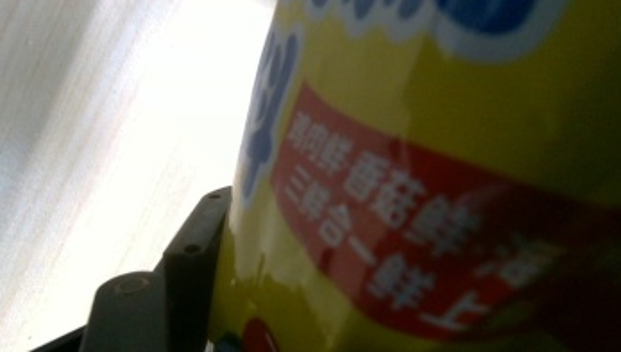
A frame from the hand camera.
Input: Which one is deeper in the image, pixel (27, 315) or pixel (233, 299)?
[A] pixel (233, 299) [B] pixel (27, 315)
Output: [B]
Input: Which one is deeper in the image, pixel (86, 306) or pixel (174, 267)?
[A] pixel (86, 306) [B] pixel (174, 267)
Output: [A]
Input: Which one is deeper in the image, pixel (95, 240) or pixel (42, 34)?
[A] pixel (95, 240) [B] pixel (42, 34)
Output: [A]
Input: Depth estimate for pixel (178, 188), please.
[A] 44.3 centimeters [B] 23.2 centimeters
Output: [B]
